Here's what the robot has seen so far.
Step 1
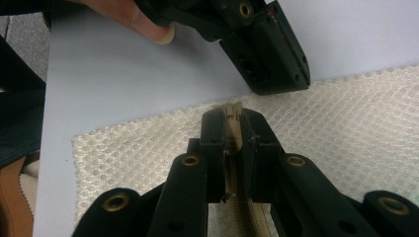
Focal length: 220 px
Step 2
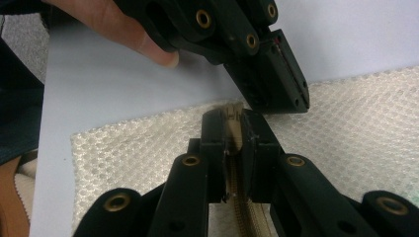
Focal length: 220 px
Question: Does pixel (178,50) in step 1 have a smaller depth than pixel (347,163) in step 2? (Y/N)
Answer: N

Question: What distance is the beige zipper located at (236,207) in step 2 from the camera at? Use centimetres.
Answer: about 8.9 cm

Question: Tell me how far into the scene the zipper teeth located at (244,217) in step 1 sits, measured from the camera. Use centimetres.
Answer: about 8.4 cm

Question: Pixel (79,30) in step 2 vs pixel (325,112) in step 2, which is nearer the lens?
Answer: pixel (325,112) in step 2

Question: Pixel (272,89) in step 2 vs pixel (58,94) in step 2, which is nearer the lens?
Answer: pixel (272,89) in step 2

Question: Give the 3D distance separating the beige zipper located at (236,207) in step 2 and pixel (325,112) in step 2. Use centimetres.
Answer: about 7.2 cm

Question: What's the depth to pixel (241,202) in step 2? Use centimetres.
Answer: about 8.9 cm

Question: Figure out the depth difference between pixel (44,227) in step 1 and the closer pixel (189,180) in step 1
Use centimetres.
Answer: about 4.3 cm

